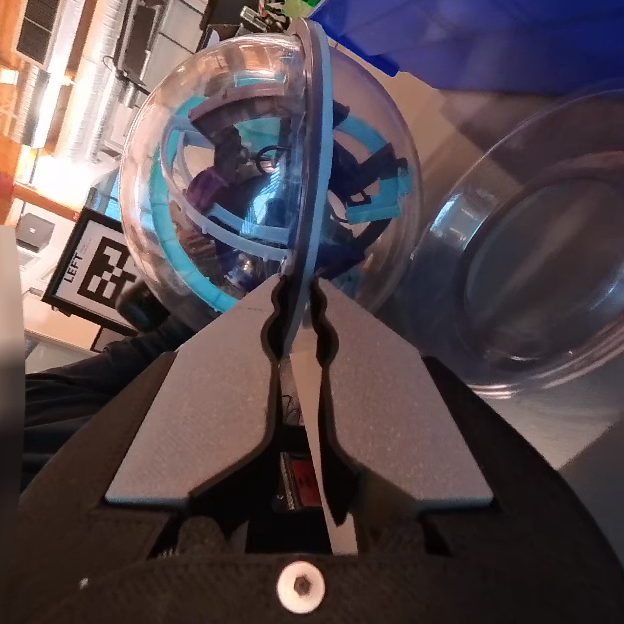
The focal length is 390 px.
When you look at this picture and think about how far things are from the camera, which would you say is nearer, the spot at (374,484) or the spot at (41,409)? spot at (374,484)
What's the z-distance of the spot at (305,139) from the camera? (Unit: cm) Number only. 12.6
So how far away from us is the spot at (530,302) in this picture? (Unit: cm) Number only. 14.7
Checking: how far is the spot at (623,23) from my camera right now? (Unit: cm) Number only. 10.1
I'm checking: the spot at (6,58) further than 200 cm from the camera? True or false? true
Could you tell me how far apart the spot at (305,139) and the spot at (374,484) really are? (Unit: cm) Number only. 10.3
